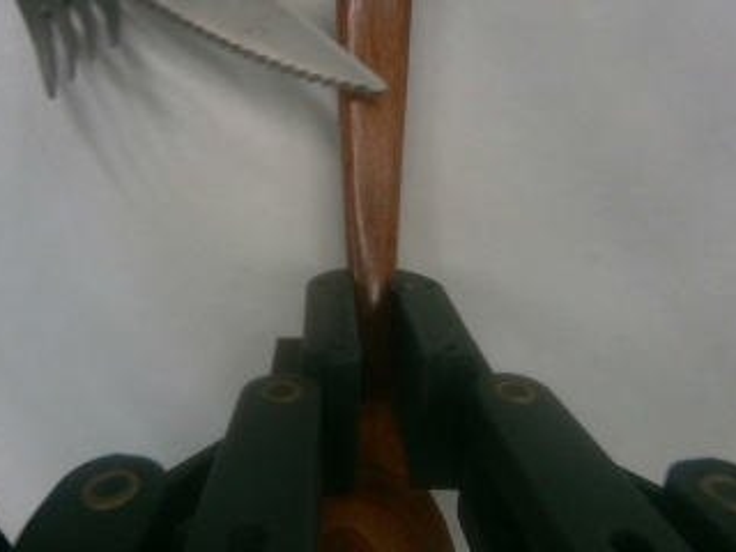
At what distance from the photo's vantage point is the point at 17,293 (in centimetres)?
11.5

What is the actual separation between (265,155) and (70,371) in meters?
0.071

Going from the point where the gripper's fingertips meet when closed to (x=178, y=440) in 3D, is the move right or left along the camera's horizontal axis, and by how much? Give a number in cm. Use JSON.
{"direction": "left", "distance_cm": 4.5}

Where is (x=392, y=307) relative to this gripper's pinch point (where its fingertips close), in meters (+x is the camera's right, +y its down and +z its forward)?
(0.005, -0.001, -0.024)

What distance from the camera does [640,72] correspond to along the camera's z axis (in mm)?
115

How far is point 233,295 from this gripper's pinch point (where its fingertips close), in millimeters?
31

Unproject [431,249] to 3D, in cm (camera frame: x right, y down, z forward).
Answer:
(1.4, -0.6, 11.6)

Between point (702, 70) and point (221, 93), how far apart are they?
107mm

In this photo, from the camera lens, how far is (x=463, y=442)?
0.239 ft

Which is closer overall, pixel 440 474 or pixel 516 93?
pixel 440 474

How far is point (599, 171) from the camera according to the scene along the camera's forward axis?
11.6 cm

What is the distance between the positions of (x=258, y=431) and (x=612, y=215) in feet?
0.309

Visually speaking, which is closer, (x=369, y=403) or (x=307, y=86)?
(x=369, y=403)

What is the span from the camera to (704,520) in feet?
0.173

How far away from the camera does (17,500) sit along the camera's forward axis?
0.117m

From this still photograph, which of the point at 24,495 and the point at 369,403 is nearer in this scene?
the point at 369,403

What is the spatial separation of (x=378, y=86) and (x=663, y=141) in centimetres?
7.0

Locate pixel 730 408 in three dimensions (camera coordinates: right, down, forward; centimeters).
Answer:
(8.0, 2.9, 11.8)

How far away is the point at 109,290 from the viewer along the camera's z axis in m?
0.115

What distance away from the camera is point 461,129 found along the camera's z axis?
4.54 inches

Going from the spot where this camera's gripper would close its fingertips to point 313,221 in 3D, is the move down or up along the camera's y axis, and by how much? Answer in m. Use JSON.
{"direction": "up", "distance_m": 0.019}

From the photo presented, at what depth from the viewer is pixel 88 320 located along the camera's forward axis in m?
0.116

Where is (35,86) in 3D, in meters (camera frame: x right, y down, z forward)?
(-0.081, -0.046, 0.114)

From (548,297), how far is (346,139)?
6.1 cm
